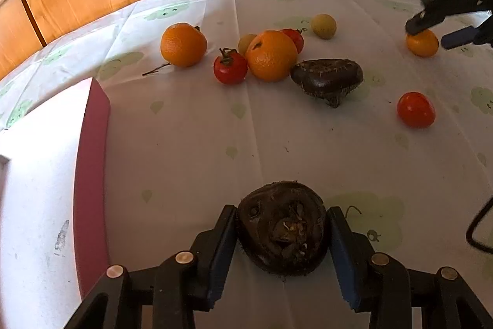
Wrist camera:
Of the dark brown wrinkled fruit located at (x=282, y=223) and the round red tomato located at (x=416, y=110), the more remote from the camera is the round red tomato.
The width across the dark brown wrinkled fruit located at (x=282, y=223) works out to 1.6 inches.
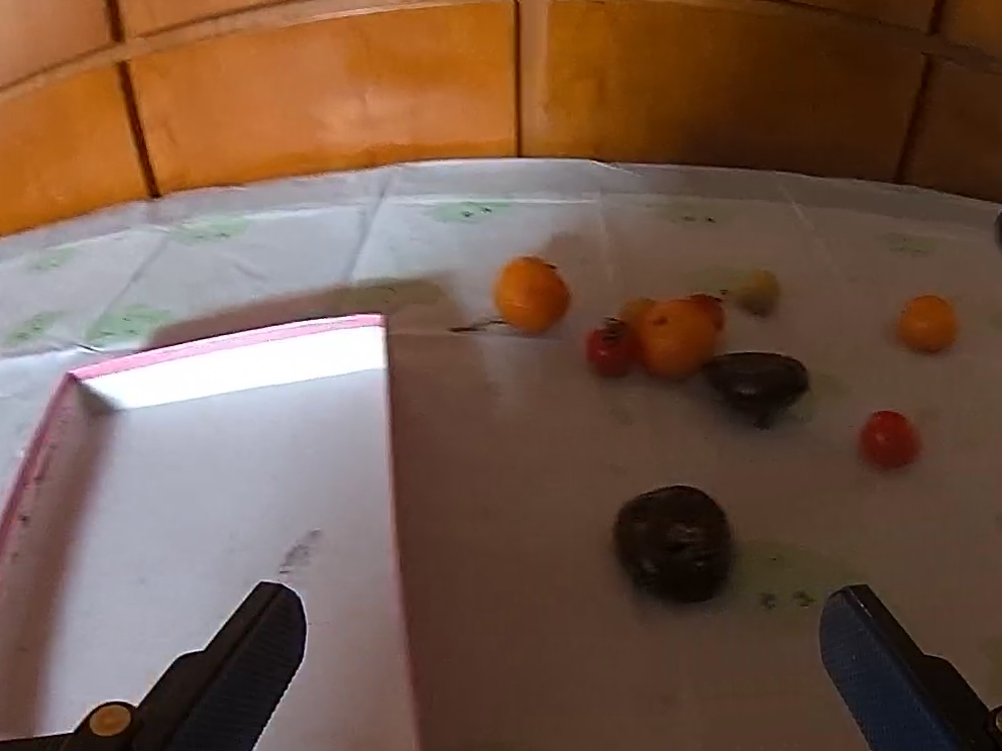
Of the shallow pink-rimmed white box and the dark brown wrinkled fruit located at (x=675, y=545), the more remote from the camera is the shallow pink-rimmed white box.
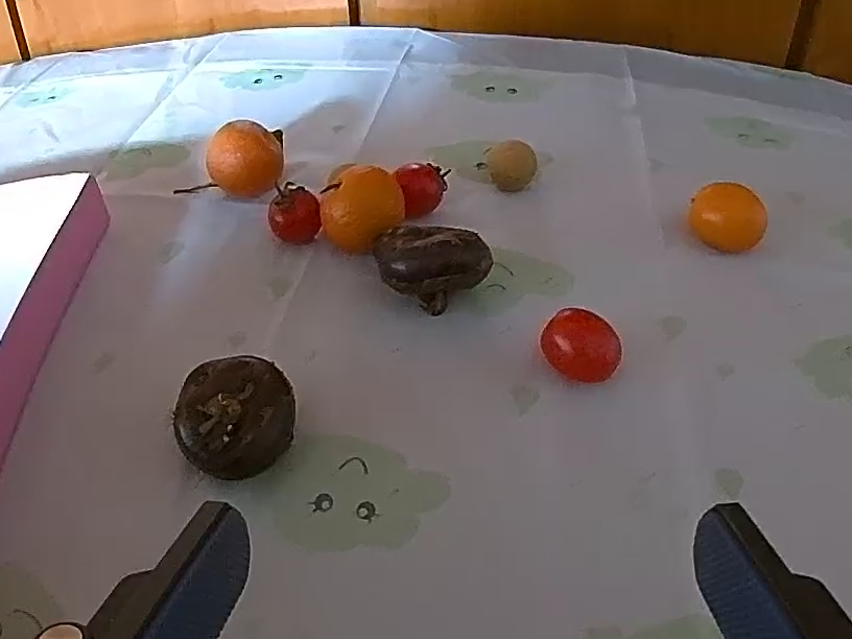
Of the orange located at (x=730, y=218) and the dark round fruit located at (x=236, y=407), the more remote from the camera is the orange.
